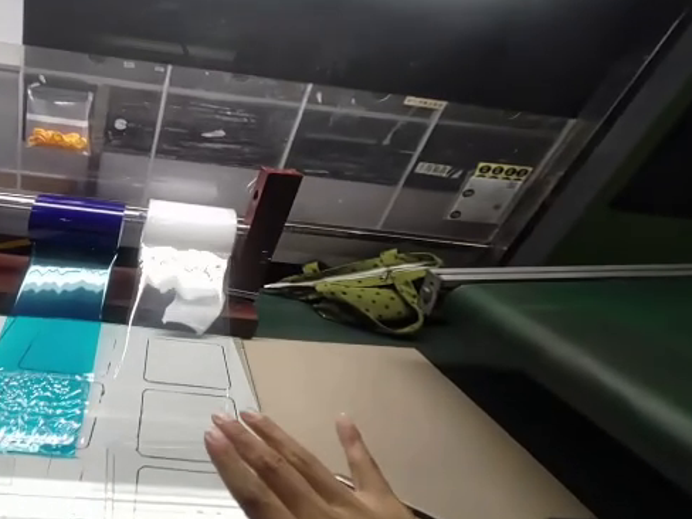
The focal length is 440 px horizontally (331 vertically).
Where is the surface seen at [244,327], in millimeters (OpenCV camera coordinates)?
(-151, 144, 699)

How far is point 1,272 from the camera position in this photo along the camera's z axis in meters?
0.542

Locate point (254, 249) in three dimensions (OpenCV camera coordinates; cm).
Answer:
(-13.0, -2.1, 67.3)

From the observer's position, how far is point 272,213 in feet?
2.164

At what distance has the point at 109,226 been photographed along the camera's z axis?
56.7cm

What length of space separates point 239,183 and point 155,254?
312mm

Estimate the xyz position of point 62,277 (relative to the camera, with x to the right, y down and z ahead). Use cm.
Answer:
(-38.9, 3.6, 54.4)

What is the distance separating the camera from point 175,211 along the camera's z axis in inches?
23.54

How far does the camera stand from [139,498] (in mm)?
366

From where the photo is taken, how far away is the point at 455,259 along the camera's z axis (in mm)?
1101

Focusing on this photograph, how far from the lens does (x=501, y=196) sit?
3.185 feet

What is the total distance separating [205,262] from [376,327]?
37.5 centimetres

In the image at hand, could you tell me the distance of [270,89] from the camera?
2.194 ft

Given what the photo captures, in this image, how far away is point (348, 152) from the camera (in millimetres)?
801
